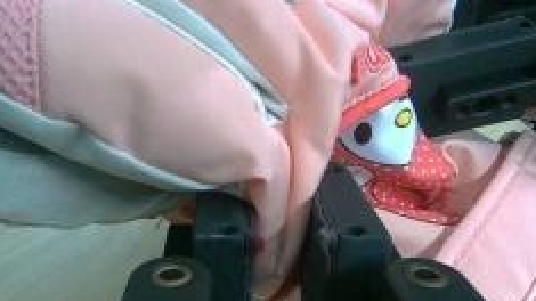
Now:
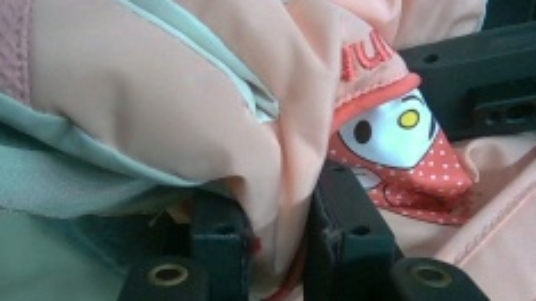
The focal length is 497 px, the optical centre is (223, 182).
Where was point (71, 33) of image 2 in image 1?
moved
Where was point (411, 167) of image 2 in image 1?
moved
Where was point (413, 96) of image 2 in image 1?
moved
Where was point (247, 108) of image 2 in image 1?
moved
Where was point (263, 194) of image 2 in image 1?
moved
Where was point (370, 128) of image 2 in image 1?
moved
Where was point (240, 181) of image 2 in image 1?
moved
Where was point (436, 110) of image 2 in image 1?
moved
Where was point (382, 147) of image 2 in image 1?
moved
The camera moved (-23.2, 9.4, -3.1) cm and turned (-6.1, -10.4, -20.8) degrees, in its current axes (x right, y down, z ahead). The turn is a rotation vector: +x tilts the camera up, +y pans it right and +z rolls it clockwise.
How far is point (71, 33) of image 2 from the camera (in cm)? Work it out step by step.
Same point in image 1: it moved, so can't triangulate
Estimated depth ≈ 6.3 cm
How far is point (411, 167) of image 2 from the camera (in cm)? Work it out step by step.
Same point in image 1: it moved, so can't triangulate
Estimated depth ≈ 9.3 cm
